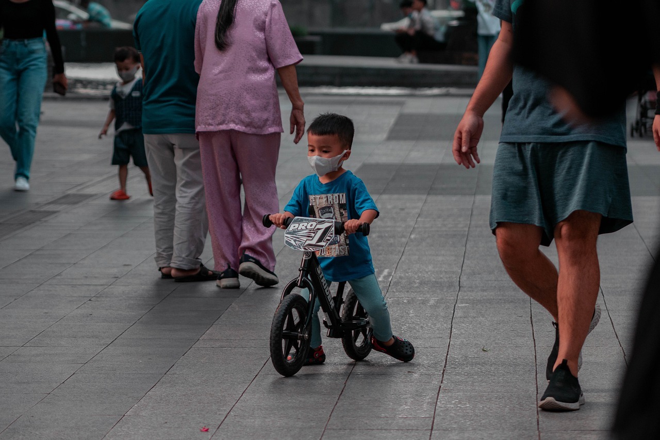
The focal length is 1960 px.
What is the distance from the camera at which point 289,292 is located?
8.09 meters

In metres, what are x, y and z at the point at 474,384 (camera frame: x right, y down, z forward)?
(0.58, 0.66, 7.90)

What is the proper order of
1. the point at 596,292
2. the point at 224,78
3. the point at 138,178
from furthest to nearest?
the point at 138,178 > the point at 224,78 > the point at 596,292

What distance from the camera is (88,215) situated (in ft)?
53.1

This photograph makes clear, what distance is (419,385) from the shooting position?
7961mm

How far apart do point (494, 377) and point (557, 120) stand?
1.38m

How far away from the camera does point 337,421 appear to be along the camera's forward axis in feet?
23.3

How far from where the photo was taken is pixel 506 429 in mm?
6876

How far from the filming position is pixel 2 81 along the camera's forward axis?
58.5 feet

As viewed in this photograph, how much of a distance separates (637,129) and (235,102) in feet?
47.6

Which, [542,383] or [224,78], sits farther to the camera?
[224,78]

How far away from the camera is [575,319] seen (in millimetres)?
7147

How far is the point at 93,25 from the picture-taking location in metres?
60.5

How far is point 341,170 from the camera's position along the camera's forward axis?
839 centimetres

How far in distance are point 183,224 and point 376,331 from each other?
3.62m

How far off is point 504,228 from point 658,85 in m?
1.03

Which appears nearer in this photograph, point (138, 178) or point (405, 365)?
point (405, 365)

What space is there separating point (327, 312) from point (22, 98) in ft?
33.1

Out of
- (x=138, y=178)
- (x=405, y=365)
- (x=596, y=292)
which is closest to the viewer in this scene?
(x=596, y=292)

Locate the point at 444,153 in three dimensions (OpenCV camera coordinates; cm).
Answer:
(136, -79, 2315)

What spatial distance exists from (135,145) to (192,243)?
17.3 ft

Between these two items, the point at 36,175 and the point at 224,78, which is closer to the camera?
the point at 224,78

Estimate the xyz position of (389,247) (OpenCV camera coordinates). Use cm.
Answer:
(41, 19, 1360)
